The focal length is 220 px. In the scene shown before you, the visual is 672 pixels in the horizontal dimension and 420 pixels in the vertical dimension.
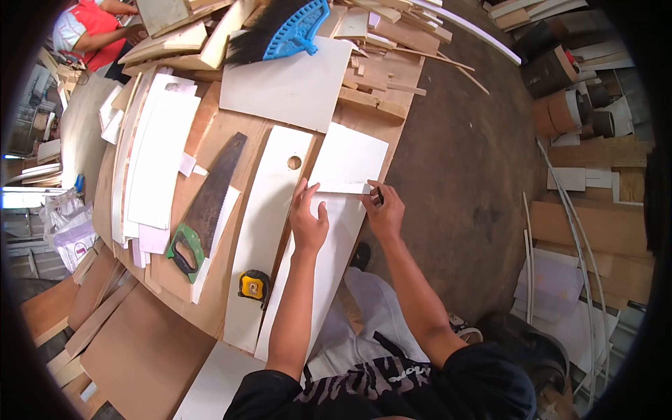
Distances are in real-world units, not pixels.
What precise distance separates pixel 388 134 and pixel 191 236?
61.2 centimetres

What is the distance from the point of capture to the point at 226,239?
546mm

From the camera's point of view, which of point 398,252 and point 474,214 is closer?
point 398,252

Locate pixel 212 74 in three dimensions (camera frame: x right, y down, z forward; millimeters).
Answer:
(-375, -396, 502)

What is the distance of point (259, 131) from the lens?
0.561m

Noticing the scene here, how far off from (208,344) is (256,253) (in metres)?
0.752

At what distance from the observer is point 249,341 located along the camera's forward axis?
52.5 cm

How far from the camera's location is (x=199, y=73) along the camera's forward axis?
49.8 cm

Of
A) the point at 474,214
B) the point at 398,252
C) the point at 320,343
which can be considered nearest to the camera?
the point at 398,252

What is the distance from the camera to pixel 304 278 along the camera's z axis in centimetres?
42.8

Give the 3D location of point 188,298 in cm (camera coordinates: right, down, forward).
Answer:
(-46.8, 31.0, 52.6)

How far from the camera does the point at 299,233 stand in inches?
17.49

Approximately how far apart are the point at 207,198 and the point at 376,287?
0.671 m

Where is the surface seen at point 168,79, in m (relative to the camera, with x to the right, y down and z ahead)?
(-0.524, -0.390, 0.444)

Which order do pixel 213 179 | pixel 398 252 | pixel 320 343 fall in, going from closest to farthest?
pixel 398 252 < pixel 213 179 < pixel 320 343

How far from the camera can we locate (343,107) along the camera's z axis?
54.7cm

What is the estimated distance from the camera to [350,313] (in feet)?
4.215

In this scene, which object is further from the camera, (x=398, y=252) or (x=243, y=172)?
(x=243, y=172)

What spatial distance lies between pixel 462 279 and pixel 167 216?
1683mm

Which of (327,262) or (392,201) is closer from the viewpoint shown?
(392,201)

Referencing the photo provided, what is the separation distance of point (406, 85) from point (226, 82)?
1.772 ft

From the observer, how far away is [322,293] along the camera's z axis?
52.7cm

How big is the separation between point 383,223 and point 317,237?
0.147 meters
